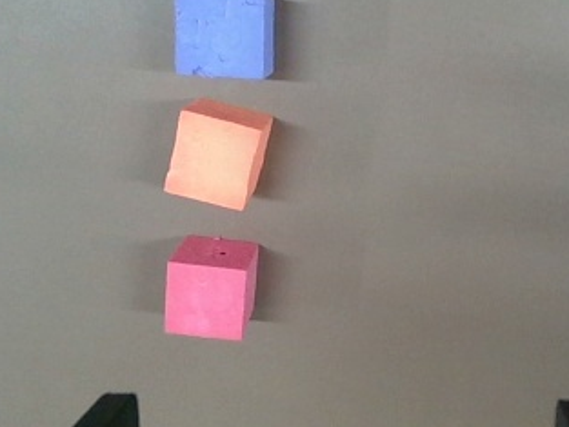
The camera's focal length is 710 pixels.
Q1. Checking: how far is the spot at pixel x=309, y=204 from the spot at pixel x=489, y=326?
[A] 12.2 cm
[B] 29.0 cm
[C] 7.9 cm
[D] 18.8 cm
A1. [D]

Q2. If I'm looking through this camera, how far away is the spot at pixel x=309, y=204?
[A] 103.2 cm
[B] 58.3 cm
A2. [B]

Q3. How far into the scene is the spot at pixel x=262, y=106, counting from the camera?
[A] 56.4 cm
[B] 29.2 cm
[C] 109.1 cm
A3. [A]

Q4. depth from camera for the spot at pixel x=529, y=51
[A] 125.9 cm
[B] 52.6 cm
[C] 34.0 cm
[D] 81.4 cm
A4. [B]

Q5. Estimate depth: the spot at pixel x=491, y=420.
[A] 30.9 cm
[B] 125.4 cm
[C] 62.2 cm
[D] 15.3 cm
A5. [C]

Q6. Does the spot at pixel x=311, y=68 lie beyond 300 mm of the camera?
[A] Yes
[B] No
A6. [A]

